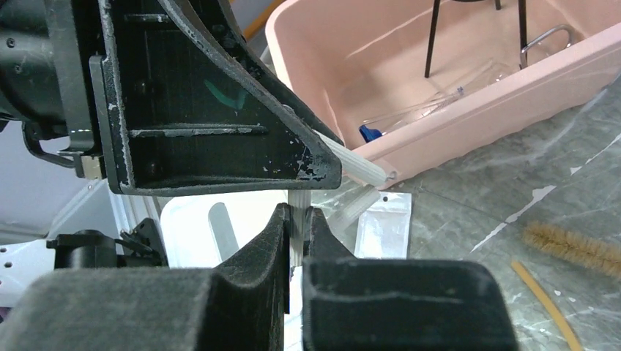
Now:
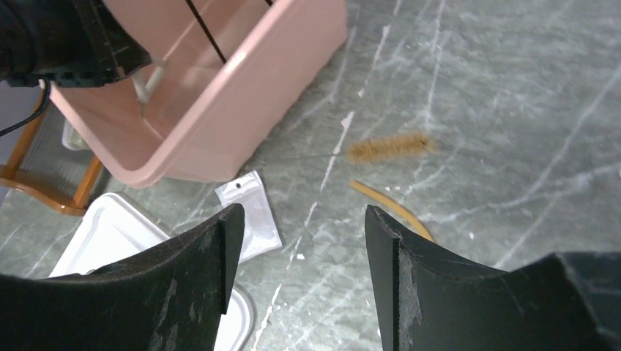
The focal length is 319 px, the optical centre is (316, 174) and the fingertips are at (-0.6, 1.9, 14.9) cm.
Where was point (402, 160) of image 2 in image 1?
[596, 274]
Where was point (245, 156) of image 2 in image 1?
[408, 176]
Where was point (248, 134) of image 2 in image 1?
[429, 160]
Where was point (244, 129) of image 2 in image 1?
[428, 155]
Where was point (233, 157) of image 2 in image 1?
[400, 174]
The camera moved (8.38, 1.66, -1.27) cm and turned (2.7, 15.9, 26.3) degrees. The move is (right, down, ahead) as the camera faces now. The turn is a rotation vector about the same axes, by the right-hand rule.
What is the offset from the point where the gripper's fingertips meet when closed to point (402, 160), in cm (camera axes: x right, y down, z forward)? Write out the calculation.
In image 1: (596, 274)
Lens distortion: small
With the camera's turn undone = (596, 274) rotated by (-2.7, -15.9, -26.3) degrees = (485, 177)
Parallax in x = 485 - 402 = 83 px
Pixels from centre = 485 - 316 = 169 px
Depth = (focal length * move right - pixels from centre * move ahead) / parallax = (319 * 8.38 - 169 * (-1.27)) / 83 = (2673.22 - (-214.63)) / 83 = 2887.85 / 83 = 34.8 cm
Right of the camera = (x - centre x) * depth / focal length = (402 - 316) * 34.8 / 319 = 9.4 cm
Down from the camera = (y - centre y) * depth / focal length = (160 - 174) * 34.8 / 319 = -1.5 cm
Offset = (right, down, depth) - fingertips = (9.4, -1.5, 34.8) - (-0.6, 1.9, 14.9) = (10.0, -3.4, 19.9) cm
Between the fingers? no
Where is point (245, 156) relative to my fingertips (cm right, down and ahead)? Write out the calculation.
In image 1: (408, 176)
Lens distortion: small
With the camera's turn undone = (408, 176) rotated by (-2.7, -15.9, -26.3) degrees = (315, 170)
Parallax in x = 315 - 245 = 70 px
Pixels from centre = 315 - 316 = -1 px
Depth = (focal length * move right - pixels from centre * move ahead) / parallax = (319 * 8.38 - (-1) * (-1.27)) / 70 = (2673.22 - 1.27) / 70 = 2671.95 / 70 = 38.2 cm
Right of the camera = (x - centre x) * depth / focal length = (245 - 316) * 38.2 / 319 = -8.5 cm
Down from the camera = (y - centre y) * depth / focal length = (156 - 174) * 38.2 / 319 = -2.2 cm
Offset = (right, down, depth) - fingertips = (-8.5, -2.2, 38.2) - (-0.6, 1.9, 14.9) = (-7.9, -4.1, 23.3) cm
Between the fingers? no
